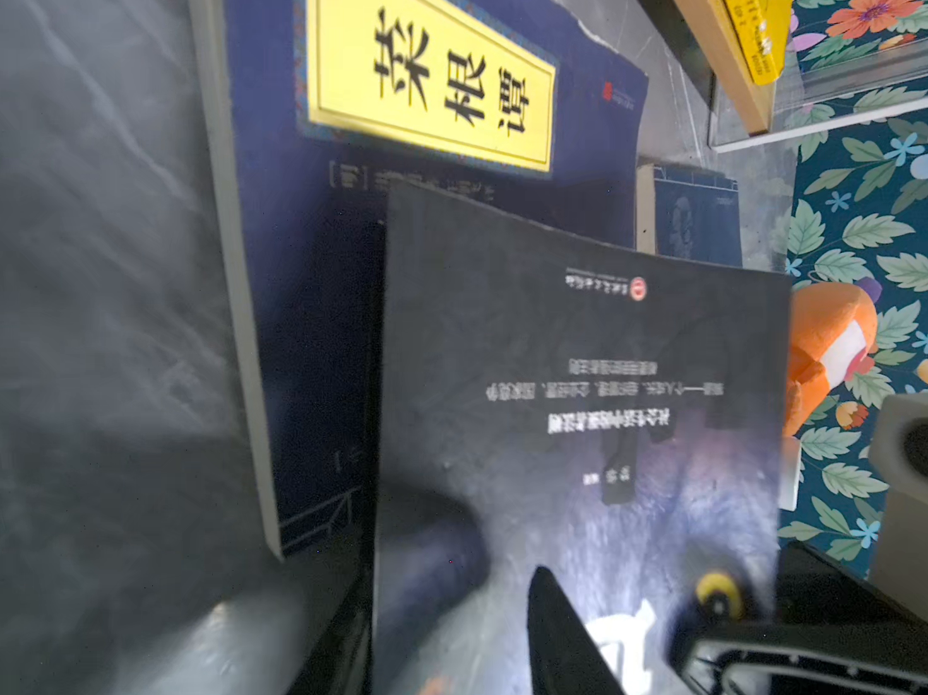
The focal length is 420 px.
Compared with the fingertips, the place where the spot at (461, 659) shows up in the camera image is lower.
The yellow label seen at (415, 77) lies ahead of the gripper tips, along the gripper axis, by 5.0 cm.
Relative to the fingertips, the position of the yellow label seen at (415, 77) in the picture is higher.
